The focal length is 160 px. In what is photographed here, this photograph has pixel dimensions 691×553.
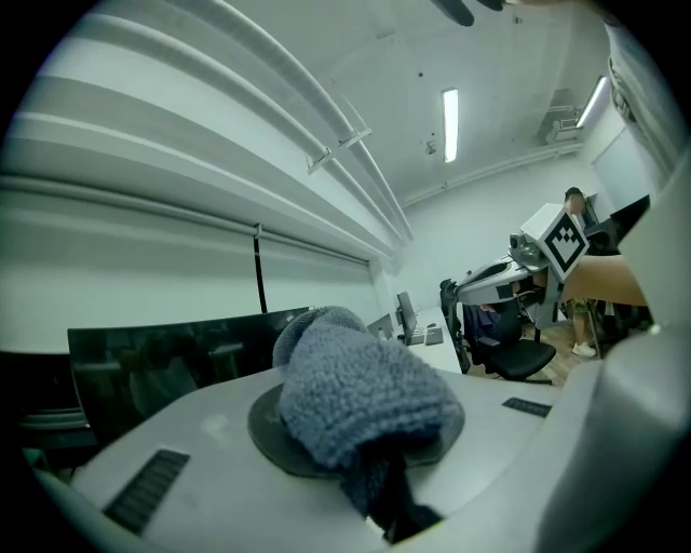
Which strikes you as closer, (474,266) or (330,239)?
(330,239)

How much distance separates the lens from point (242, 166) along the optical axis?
0.669m

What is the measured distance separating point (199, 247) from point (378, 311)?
6.762 feet

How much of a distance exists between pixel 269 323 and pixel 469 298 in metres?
0.430

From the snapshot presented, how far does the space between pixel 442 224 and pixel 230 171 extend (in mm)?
3172

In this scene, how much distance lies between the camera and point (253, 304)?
77.9 centimetres

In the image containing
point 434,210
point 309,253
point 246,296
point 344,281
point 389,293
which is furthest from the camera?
point 434,210

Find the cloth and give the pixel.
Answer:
[362,401]

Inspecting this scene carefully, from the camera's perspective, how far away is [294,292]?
3.437ft

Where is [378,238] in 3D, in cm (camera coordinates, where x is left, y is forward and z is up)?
(-42.2, 217.8, 50.9)

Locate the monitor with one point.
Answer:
(163, 368)

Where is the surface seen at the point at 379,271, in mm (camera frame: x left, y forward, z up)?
(-456, 2302, 53)

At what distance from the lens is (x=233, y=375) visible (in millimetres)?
267

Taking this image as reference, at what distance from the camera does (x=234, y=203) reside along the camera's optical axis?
2.203 feet

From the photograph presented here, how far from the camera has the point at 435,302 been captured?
8.854 ft

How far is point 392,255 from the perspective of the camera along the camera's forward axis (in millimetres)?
3072

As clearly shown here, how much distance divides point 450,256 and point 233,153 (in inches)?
124.43

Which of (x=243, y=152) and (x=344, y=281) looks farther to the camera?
(x=344, y=281)

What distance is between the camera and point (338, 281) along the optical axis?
1.574m
